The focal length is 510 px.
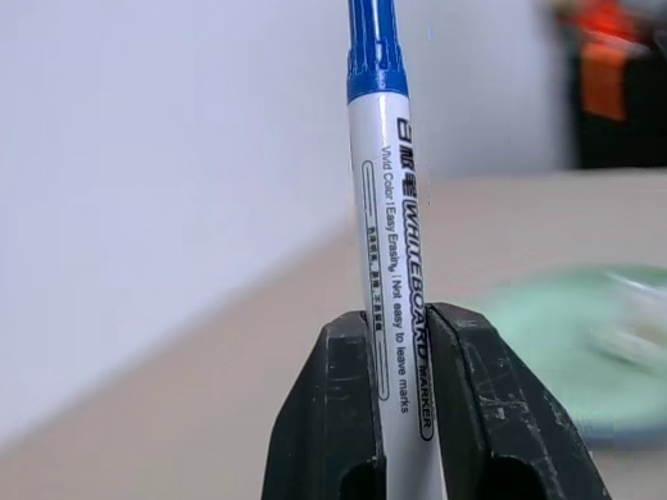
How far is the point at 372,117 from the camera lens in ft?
0.332

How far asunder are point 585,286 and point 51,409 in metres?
0.519

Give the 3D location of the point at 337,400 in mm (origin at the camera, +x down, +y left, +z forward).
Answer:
(20, -1, 67)

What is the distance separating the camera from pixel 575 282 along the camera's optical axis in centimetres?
41.7

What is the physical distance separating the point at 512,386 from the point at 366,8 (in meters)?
0.082

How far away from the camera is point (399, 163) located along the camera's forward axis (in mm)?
101

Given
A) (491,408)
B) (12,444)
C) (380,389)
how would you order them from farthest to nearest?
(12,444) → (380,389) → (491,408)

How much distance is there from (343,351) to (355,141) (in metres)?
0.045

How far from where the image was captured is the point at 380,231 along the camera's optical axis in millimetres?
99

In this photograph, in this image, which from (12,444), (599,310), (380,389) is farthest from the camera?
(12,444)

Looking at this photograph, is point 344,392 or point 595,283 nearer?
point 344,392

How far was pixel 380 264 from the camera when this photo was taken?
98mm

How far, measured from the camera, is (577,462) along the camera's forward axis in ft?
0.195

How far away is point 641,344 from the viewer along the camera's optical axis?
0.337 metres

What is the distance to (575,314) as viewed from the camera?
0.387 metres

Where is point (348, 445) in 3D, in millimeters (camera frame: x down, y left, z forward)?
(24, -2, 61)

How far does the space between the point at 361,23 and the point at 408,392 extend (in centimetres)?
7.6

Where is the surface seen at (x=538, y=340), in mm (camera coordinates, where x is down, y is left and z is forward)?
(68, -154, 374)

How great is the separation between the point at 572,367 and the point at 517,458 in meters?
0.319

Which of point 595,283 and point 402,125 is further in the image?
point 595,283

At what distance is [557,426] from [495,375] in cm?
1.1

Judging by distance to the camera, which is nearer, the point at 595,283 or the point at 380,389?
the point at 380,389

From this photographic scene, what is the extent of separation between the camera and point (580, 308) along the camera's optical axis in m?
0.392
